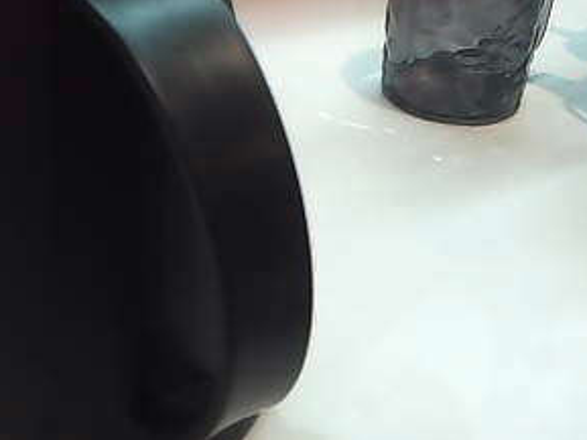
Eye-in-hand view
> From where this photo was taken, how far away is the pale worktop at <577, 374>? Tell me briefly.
12.5 in.
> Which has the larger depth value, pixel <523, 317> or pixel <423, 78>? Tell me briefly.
Probably pixel <423, 78>.
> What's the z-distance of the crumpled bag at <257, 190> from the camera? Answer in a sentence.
This image doesn't seem to have a crumpled bag in it.
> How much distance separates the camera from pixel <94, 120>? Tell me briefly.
Somewhere near 8.0 in.
